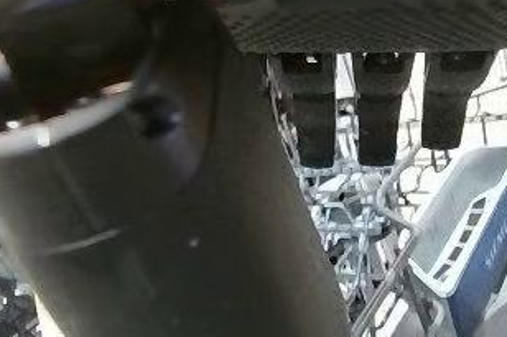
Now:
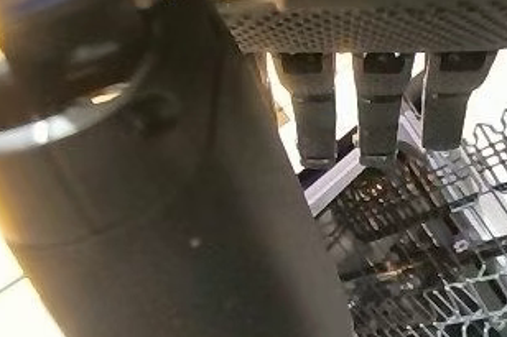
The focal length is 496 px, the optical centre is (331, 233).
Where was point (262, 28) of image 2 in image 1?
on the gripper
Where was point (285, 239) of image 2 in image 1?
on the gripper
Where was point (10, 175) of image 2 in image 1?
on the gripper
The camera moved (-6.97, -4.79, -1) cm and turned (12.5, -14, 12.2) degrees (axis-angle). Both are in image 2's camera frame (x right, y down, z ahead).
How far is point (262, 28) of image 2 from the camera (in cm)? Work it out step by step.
Match in image 1: it moves with the camera, so can't triangulate
Depth by eye ~ 7.6 cm
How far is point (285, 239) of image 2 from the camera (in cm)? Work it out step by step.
Match in image 1: it moves with the camera, so can't triangulate
Depth by eye ~ 6.7 cm
